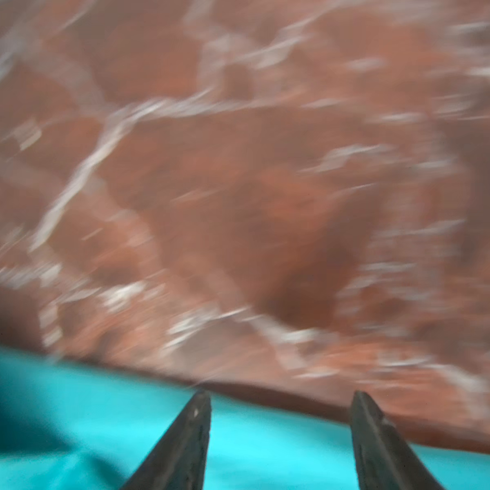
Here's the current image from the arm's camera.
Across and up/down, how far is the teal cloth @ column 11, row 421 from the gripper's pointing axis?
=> left 13.4 cm, down 4.9 cm
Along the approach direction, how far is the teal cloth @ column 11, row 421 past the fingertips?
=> roughly 2.6 cm
